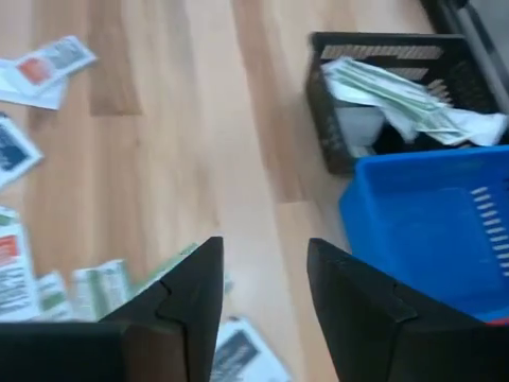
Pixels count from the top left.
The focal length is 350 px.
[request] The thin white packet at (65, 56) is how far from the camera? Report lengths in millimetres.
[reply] 276 mm
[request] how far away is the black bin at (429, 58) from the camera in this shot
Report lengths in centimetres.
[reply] 31.0 cm
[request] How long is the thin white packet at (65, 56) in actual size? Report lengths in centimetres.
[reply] 6.3 cm
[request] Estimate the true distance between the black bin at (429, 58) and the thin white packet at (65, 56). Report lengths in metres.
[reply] 0.317 m
